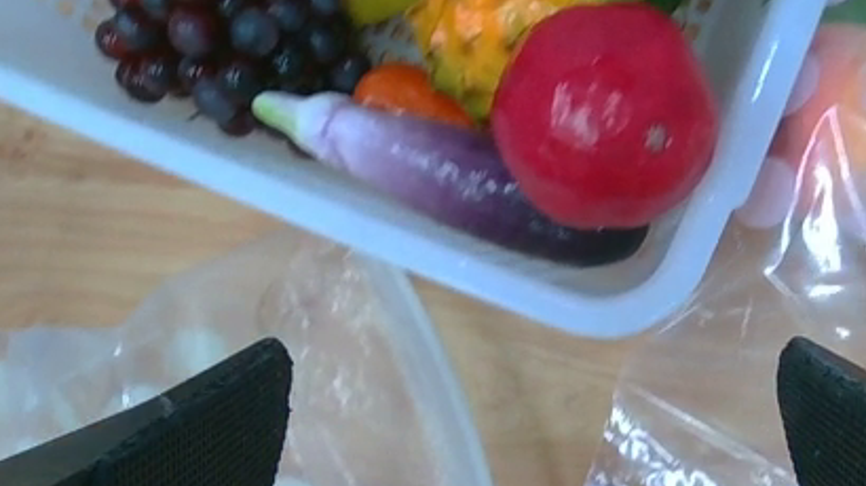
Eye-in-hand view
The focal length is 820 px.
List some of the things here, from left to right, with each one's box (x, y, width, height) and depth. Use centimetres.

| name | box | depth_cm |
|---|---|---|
| purple eggplant | [253, 93, 393, 173] | 32.7 |
| orange carrot | [353, 63, 124, 66] | 36.5 |
| red pomegranate | [490, 2, 228, 226] | 24.7 |

